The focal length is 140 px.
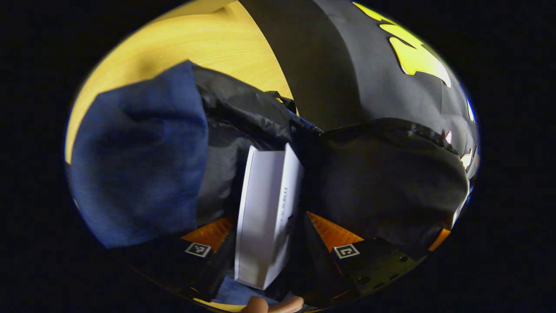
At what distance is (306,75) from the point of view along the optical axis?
29.6cm

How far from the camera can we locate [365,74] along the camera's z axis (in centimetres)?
21.5

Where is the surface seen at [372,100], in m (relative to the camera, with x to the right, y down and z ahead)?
(0.230, -0.161, 0.246)

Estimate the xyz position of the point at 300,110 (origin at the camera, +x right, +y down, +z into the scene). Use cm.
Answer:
(7.3, -17.1, 40.1)

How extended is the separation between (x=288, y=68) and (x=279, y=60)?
38 mm

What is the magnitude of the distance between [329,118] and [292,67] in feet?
0.670

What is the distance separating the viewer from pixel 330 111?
36.3 centimetres

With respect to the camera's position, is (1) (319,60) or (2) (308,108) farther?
(2) (308,108)

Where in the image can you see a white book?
(267,212)

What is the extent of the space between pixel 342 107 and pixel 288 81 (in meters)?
0.173

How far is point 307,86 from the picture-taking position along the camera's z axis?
12.81 inches

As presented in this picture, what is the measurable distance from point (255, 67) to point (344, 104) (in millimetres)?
258

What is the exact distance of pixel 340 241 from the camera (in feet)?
0.267

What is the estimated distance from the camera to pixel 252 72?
0.235 m

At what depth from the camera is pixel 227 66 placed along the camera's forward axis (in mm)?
179

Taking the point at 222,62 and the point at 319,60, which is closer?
the point at 222,62

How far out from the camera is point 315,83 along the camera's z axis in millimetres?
309

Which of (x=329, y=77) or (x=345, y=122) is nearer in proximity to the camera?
(x=329, y=77)
